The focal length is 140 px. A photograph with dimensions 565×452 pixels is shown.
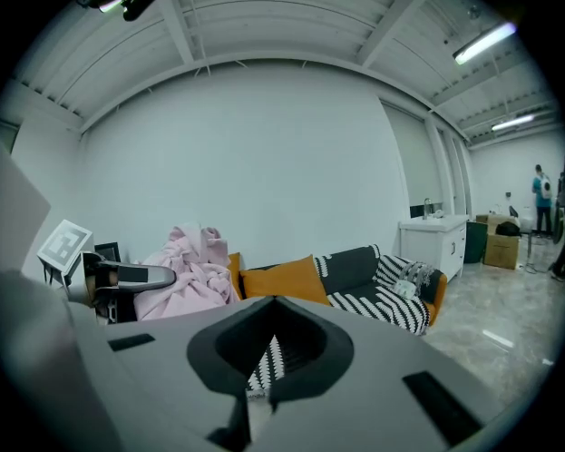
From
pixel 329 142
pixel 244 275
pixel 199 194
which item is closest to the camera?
pixel 244 275

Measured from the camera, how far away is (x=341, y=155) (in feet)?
3.55

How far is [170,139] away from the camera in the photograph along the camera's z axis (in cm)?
88.4

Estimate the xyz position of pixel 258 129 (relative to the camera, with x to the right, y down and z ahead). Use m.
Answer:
(-0.191, -0.800, 0.990)

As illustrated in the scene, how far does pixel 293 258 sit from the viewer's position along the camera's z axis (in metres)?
1.04

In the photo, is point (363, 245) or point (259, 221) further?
point (363, 245)

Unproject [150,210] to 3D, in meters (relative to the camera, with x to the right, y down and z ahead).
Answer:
(-1.100, -0.138, 0.875)

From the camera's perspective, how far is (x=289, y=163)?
102.4cm

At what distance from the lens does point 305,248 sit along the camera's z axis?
41.25 inches

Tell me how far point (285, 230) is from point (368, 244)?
777 millimetres

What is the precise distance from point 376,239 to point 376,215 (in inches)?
8.62

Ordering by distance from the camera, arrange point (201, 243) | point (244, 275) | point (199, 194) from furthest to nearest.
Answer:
point (199, 194)
point (244, 275)
point (201, 243)

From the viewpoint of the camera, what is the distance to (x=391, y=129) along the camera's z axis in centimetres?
116.6

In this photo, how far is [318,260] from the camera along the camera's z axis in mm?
1007

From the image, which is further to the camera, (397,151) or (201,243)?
(397,151)

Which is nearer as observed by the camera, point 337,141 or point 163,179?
point 163,179

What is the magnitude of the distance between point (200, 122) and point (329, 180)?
1.23 metres

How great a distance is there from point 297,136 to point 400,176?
3.857 feet

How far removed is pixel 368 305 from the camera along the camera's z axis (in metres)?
0.70

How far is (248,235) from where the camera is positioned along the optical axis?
0.99 m

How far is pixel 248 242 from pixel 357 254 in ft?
2.92

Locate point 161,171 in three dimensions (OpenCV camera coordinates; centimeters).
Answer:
(-101.5, -47.0, 88.4)

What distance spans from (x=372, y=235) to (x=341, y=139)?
3.020 feet
